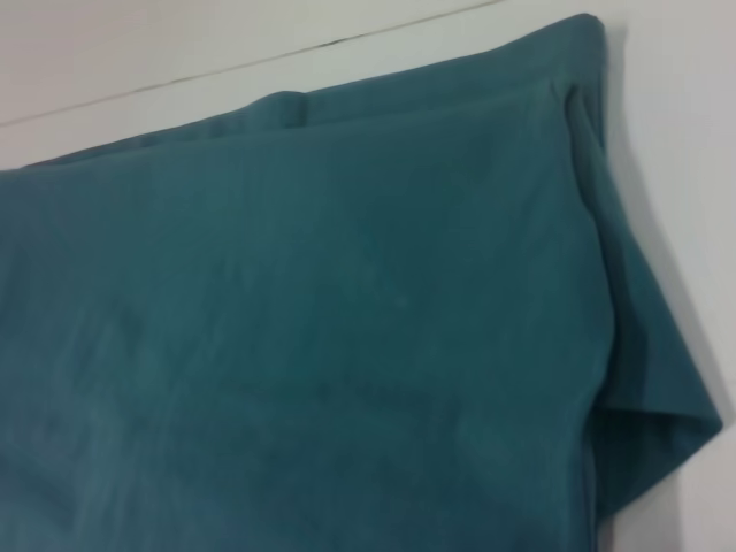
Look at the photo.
What distance is there between the spot at pixel (620, 457) and the spot at pixel (465, 304)? A string stretched from the spot at pixel (620, 457) to the spot at pixel (465, 304) would measure 7.9 cm.
In this picture, how far from the camera is the spot at pixel (465, 304)? The spot at pixel (465, 304) sits 27.2 cm from the camera.
At what distance from the camera does the spot at pixel (620, 457) appear? The camera is separated from the spot at pixel (620, 457) by 22.6 cm.
What's the z-distance of the spot at pixel (23, 499) from the camera? The spot at pixel (23, 499) appears at a camera distance of 32.8 cm.
Between the spot at pixel (23, 499) and the spot at pixel (429, 495), what's the distance? Between the spot at pixel (23, 499) and the spot at pixel (429, 495), the distance is 20.4 cm.
